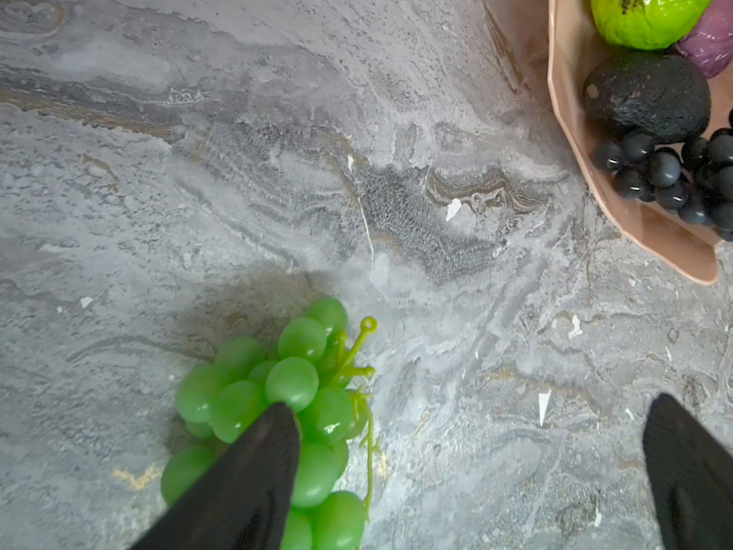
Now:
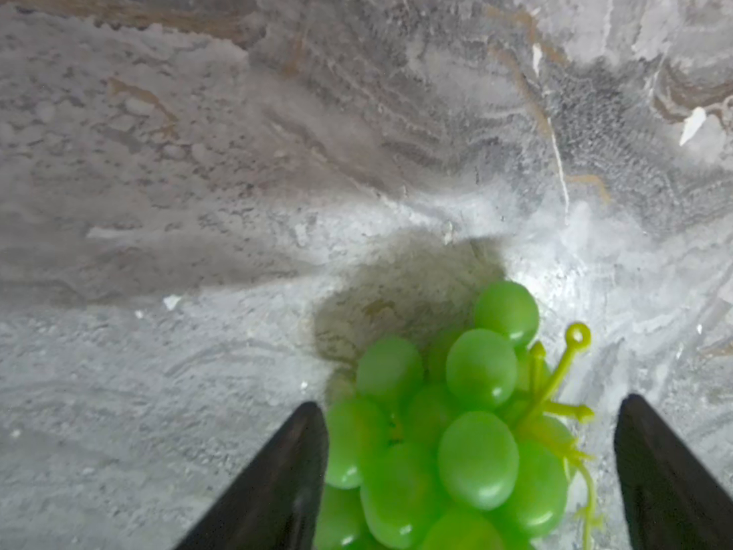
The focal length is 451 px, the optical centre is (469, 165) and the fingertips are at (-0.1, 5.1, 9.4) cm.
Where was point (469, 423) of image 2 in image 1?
[288, 362]
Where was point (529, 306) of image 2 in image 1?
[340, 312]
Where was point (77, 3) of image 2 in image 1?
[75, 112]
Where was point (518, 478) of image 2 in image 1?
[317, 393]
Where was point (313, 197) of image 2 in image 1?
[199, 235]
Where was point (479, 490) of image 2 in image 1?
[289, 395]
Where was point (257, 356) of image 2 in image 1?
[140, 349]
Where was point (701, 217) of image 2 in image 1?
[467, 269]
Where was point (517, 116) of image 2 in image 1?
[338, 194]
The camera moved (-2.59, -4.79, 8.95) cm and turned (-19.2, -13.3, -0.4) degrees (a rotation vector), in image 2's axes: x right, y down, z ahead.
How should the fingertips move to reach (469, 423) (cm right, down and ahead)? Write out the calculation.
Match in image 1: (288, 362)
Lens distortion: small
Without the rotation = (288, 362) rotated by (19.2, 13.3, 0.4) degrees = (410, 192)
Shift in y = 192 - 423 = -231 px
Pixels from centre = 192 - 165 = 27 px
Depth = (focal length × move down - pixels from centre × move ahead) / shift = (451 × (-4.79) - 27 × 8.95) / (-231) = (-2160.29 - 241.65) / (-231) = -2401.94 / (-231) = 10.4 cm
Right of the camera ≈ 0.0 cm
Down from the camera ≈ 5.5 cm
From the fingertips = (right, down, depth) - fingertips = (0.0, 5.5, 10.4) - (-0.1, 5.1, 9.4) = (0.1, 0.4, 1.0) cm
Between the fingers? maybe
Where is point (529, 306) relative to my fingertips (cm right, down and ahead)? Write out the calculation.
Match in image 1: (340, 312)
Lens distortion: small
Without the rotation = (340, 312) rotated by (19.2, 13.3, 0.4) degrees = (452, 153)
Shift in y = 153 - 306 = -153 px
Pixels from centre = 153 - 165 = -12 px
Depth = (focal length × move down - pixels from centre × move ahead) / shift = (451 × (-4.79) - (-12) × 8.95) / (-153) = (-2160.29 - (-107.4)) / (-153) = -2052.89 / (-153) = 13.4 cm
Right of the camera ≈ 1.8 cm
Down from the camera ≈ 3.9 cm
From the fingertips = (right, down, depth) - fingertips = (1.8, 3.9, 13.4) - (-0.1, 5.1, 9.4) = (1.9, -1.2, 4.0) cm
Between the fingers? no
